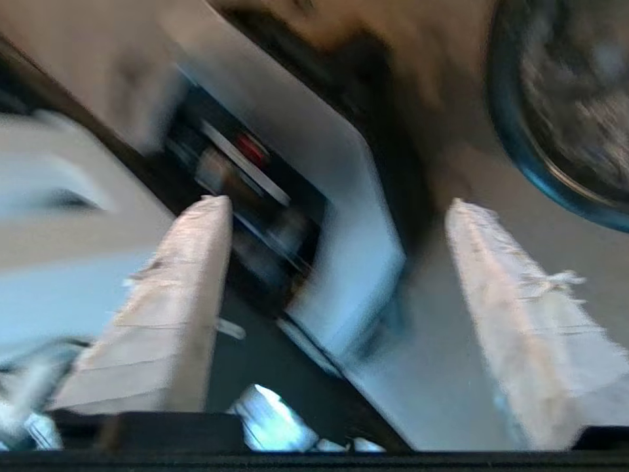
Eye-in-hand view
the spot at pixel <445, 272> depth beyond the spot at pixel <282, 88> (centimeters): 32
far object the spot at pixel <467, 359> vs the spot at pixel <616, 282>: spot at pixel <467, 359>
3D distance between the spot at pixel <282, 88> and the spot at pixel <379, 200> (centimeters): 16
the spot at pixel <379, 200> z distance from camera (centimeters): 44
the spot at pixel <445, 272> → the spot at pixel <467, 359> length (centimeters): 19
